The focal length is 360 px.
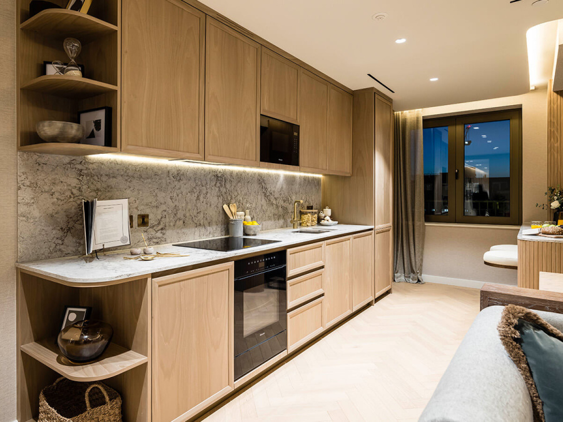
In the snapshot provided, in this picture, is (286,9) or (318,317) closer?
(286,9)

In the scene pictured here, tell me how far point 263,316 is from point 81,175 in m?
1.45

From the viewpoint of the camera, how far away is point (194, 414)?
1.95 m

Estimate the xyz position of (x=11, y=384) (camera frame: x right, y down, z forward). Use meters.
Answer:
(-1.40, 0.90, 1.84)

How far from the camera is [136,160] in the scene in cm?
231

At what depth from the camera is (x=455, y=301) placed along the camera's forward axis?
4.40 meters

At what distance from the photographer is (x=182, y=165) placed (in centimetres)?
262

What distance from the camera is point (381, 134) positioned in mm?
4410

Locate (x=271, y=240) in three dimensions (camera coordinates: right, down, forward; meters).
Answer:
(-0.07, 0.22, 2.72)

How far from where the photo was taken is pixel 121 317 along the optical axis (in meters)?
1.81

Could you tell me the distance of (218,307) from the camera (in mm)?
2092

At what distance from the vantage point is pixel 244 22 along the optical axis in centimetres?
254

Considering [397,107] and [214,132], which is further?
[397,107]

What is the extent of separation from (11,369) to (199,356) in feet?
3.15

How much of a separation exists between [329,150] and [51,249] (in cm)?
272

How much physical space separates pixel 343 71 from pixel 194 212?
2.05m

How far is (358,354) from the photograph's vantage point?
9.56ft

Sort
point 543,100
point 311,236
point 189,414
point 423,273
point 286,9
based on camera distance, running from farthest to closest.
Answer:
point 423,273 → point 543,100 → point 311,236 → point 286,9 → point 189,414

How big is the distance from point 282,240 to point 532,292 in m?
1.60

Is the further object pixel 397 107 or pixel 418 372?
pixel 397 107

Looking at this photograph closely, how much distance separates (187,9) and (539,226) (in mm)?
4016

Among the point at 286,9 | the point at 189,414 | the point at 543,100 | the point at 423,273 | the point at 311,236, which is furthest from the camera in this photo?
the point at 423,273

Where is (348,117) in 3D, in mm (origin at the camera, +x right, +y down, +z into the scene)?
(764, -1079, 4200)
